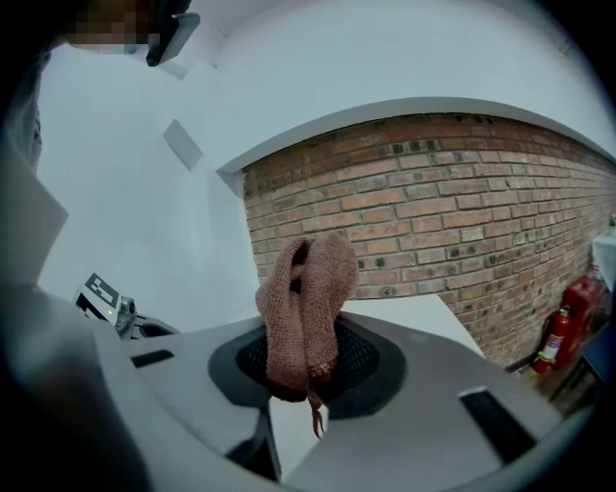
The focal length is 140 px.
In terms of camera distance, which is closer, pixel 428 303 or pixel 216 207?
pixel 428 303

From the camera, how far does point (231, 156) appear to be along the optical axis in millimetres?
558

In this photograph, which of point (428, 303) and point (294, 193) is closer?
point (428, 303)

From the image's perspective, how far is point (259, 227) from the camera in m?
0.715

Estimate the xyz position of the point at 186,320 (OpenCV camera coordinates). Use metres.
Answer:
(-0.449, 0.294, 0.406)

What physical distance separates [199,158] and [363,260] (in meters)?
0.889

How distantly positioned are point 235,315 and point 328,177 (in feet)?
2.394

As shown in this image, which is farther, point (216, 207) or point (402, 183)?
point (216, 207)

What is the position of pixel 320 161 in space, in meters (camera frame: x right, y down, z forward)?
(0.055, -0.336, 0.574)

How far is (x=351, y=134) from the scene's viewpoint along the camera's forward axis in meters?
0.515

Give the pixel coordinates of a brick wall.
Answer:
(463, 211)

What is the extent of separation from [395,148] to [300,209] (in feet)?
1.518

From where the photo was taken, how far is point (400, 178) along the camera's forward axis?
0.471 metres

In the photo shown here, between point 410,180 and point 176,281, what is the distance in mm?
950

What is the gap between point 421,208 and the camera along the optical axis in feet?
1.490

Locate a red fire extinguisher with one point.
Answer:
[552,339]

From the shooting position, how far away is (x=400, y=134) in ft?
1.462

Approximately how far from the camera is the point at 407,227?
479 mm

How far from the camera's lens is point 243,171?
0.734 metres
